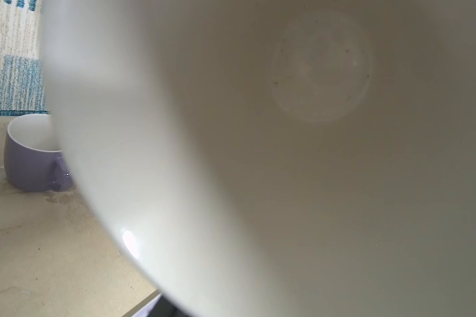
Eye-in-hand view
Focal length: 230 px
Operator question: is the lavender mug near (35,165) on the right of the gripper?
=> No.
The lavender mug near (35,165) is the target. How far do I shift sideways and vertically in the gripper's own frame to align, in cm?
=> Left by 31.0 cm / down by 9.3 cm.
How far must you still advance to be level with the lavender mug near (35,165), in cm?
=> 22.2 cm.
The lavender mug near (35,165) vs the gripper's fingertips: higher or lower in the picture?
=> Higher.
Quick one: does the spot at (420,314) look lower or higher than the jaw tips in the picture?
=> Lower.
